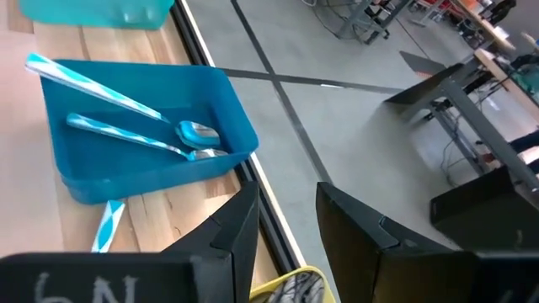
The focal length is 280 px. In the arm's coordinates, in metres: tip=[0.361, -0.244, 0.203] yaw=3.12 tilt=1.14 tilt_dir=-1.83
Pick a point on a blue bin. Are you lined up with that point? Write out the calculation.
Blue bin: pixel (126, 161)
Where the gripper would land, going straight down: (173, 300)
Gap right in the picture ≈ -0.080 m
Gap up in the picture ≈ 0.124 m
Picture right, in the arm's axes = (cos(yaw), sin(yaw)) = (cos(3.12), sin(3.12)) = (-1.000, 0.022)
Picture up, in the arm's axes = (-sin(yaw), cos(yaw)) = (-0.022, -1.000)
Move = gap right * picture right + gap up * picture up = -0.080 * (-1.000, 0.022) + 0.124 * (-0.022, -1.000) = (0.077, -0.126) m
Target = tip + move = (0.361, -0.244) + (0.077, -0.126) = (0.438, -0.370) m
Distance to move = sqrt(0.077^2 + (-0.126)^2) = 0.148 m
Lined up (within 0.02 m)? 0.148 >= 0.02, so no
